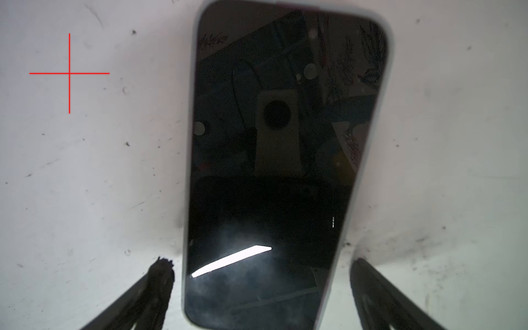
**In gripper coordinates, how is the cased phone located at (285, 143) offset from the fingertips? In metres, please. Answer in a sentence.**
The move is 0.011m right, 0.058m up and 0.013m forward.

